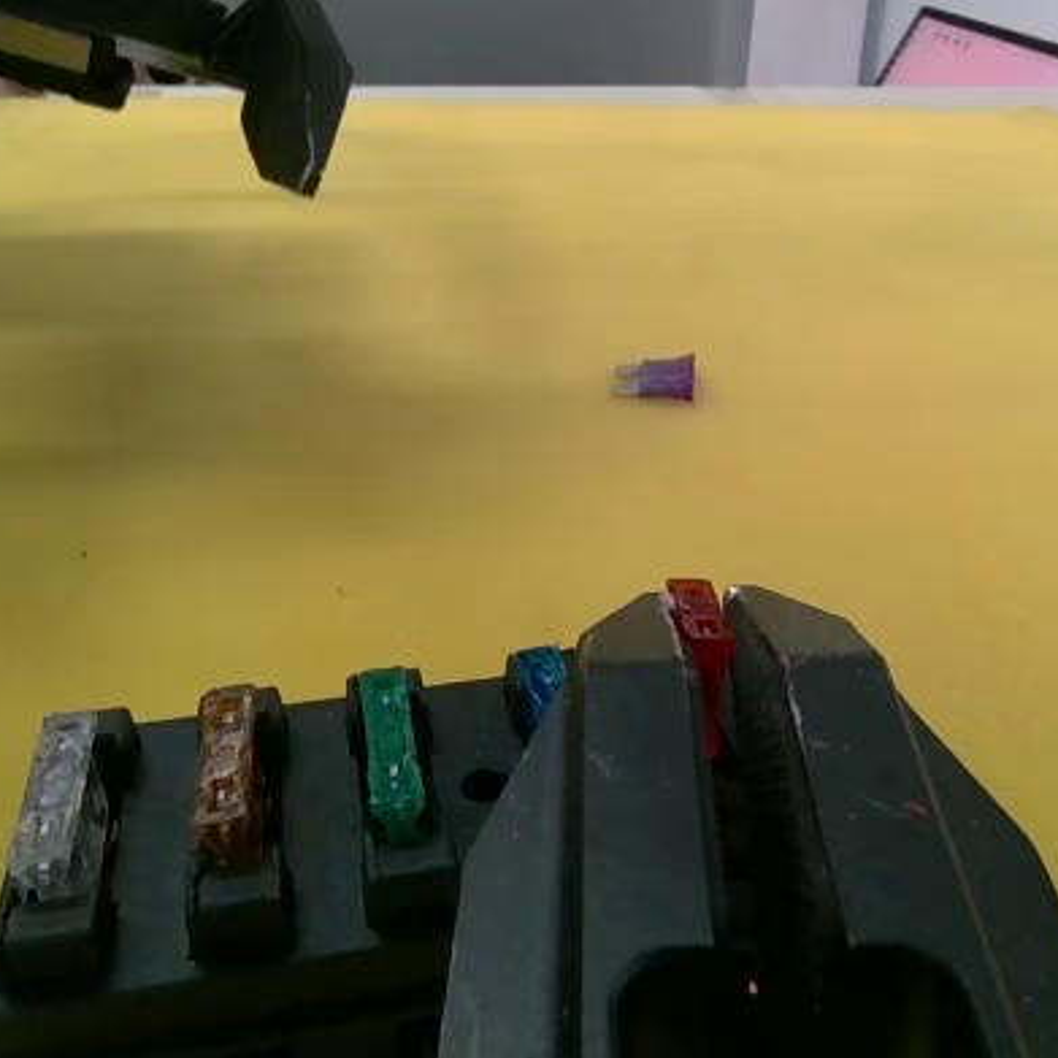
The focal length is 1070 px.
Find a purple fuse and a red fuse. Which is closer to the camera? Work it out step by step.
Purple fuse: at (656, 377), depth ~ 23.2 cm
Red fuse: at (699, 618), depth ~ 10.4 cm
Compare the depths: 10.4 < 23.2
Closer to the camera: red fuse
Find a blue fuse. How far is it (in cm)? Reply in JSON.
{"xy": [537, 672], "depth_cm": 12.0}
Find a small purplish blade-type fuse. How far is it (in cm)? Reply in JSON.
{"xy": [60, 821], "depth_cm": 9.5}
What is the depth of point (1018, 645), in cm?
16.2
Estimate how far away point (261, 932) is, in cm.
9.0
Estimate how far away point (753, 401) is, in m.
0.228
